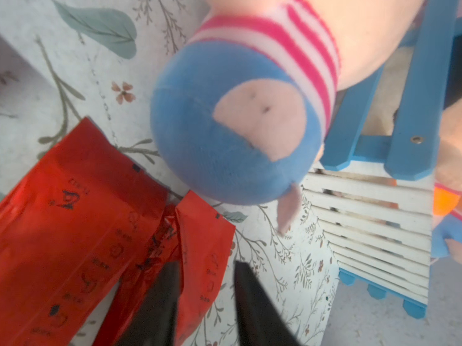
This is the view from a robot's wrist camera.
Would a 10 mm advance along the gripper axis move the fingertips beyond the level of the plush doll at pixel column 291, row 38? Return a boolean.
False

What lateral direction should the gripper take to retreat from the plush doll?
left

Can you tell me if the plush doll is right or left of the bag at pixel column 18, row 286 in this shot?
right

